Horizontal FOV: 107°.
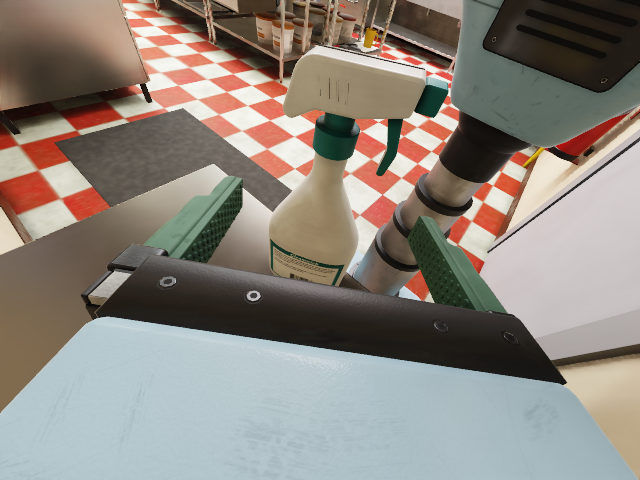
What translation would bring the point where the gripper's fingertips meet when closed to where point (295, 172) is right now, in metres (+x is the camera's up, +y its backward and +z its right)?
(0.481, -1.597, -0.188)

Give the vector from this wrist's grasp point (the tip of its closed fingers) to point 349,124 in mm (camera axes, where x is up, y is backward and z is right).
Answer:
(60, -10, 13)

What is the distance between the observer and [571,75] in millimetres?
255

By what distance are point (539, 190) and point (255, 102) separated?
2.401m

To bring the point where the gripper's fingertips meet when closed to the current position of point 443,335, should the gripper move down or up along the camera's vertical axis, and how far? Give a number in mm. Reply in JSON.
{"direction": "down", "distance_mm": 44}

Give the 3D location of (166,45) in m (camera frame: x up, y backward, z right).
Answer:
(2.215, -2.692, -1.748)

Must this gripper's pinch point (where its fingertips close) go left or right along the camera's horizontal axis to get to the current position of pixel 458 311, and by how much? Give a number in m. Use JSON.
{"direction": "right", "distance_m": 0.034}

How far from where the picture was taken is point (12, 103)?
4.706 ft

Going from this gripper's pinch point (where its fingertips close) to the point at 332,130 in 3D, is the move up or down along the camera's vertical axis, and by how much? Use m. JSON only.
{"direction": "up", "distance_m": 0.057}

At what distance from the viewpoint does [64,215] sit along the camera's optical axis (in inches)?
49.10

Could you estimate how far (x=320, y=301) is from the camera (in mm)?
62

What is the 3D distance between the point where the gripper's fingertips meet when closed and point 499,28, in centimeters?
31.8

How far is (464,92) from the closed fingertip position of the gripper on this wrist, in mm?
331

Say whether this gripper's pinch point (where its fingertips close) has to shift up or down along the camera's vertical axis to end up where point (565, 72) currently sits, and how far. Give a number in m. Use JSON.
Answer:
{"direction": "up", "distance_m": 0.163}

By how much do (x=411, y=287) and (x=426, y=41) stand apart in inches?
180.88

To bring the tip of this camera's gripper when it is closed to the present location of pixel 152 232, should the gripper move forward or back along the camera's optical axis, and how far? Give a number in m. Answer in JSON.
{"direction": "forward", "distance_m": 0.199}

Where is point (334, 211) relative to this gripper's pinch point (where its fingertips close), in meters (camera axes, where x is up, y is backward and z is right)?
(0.007, -0.063, 0.006)

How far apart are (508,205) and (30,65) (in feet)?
11.093

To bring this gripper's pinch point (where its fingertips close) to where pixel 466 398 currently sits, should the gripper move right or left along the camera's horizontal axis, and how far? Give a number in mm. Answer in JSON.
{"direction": "right", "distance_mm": 24}

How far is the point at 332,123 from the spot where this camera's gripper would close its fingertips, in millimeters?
61
